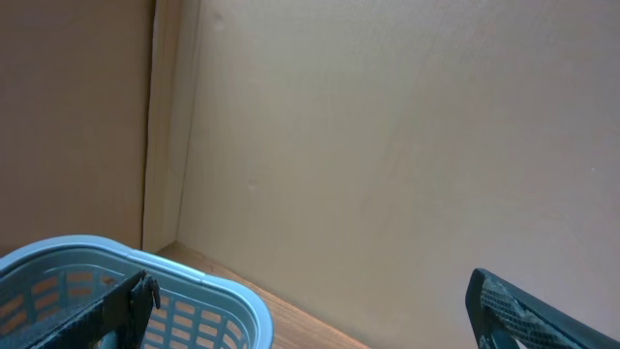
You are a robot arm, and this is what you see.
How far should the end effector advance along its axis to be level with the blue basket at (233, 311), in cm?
The blue basket at (233, 311) is 19.8 centimetres ahead.
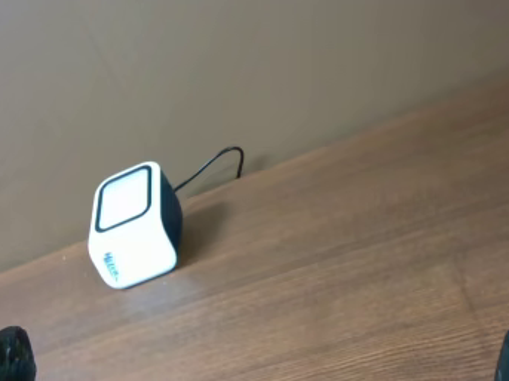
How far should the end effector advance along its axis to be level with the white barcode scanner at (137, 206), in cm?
The white barcode scanner at (137, 206) is 38.8 centimetres ahead.
